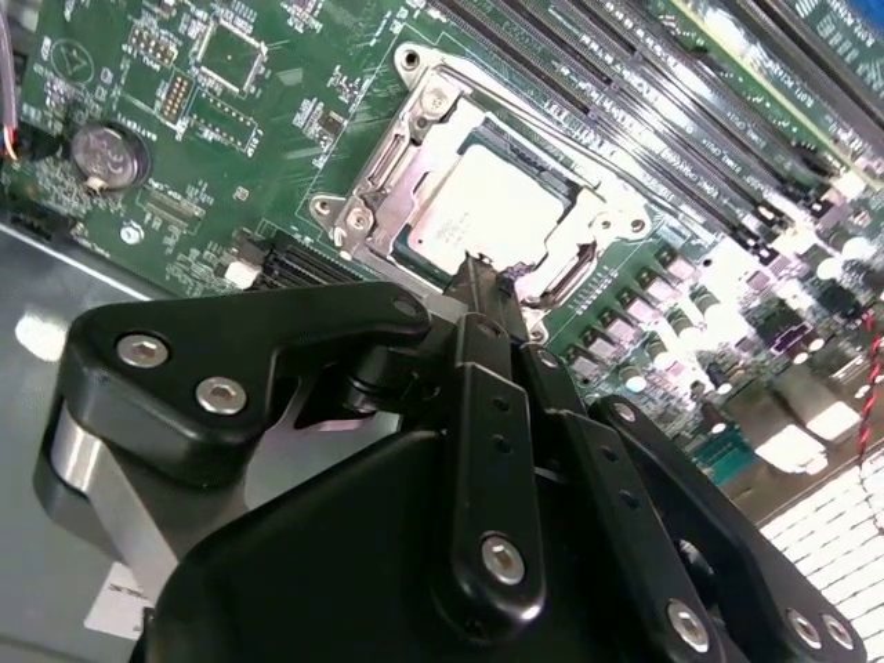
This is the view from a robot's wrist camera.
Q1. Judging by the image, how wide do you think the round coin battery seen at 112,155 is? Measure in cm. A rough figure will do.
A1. 2 centimeters

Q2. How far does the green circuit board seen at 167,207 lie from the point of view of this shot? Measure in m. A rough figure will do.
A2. 0.19 meters

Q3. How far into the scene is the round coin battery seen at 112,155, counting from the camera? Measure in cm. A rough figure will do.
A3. 17 centimeters

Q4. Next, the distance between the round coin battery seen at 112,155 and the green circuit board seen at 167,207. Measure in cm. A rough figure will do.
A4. 2 centimeters

